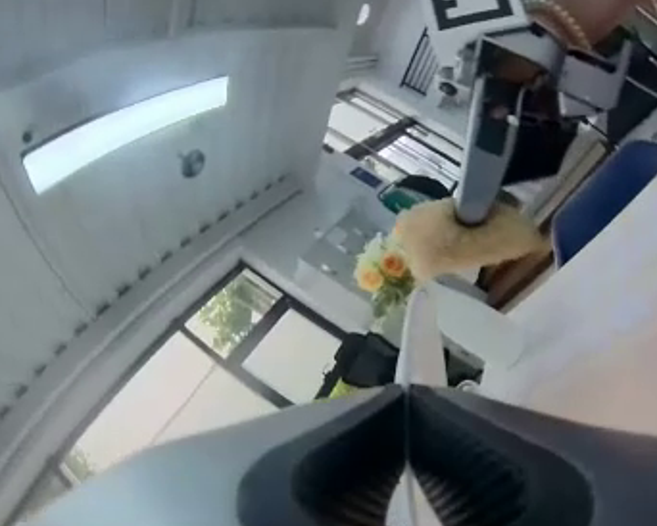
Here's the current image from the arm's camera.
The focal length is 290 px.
Of the surface at <452, 300> and the surface at <346, 333>, the one with the larger depth is the surface at <346, 333>.
Measured from the camera, the surface at <148, 356> is 2.52 metres away.
The range from the camera to the surface at <354, 214> is 3.08 metres.
The surface at <458, 373> sits 2.23 metres from the camera.
In this image, the depth of the surface at <567, 50> is roughly 0.13 metres.
As far as I can tell, the surface at <325, 52> is 2.53 metres from the camera.
The estimated distance from the surface at <354, 214> to the surface at <452, 300> is 2.66 metres.
